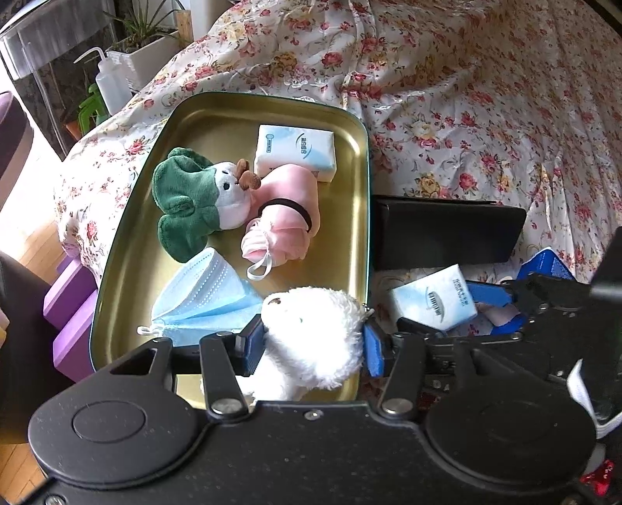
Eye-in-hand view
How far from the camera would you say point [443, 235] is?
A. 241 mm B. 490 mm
A
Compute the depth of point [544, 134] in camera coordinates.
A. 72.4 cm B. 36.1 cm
B
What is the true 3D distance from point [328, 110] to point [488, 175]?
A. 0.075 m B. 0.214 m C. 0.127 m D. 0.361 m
B
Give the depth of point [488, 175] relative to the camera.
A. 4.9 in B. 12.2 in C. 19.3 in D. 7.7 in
B
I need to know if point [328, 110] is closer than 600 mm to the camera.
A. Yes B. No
A
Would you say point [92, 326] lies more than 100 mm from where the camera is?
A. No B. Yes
B
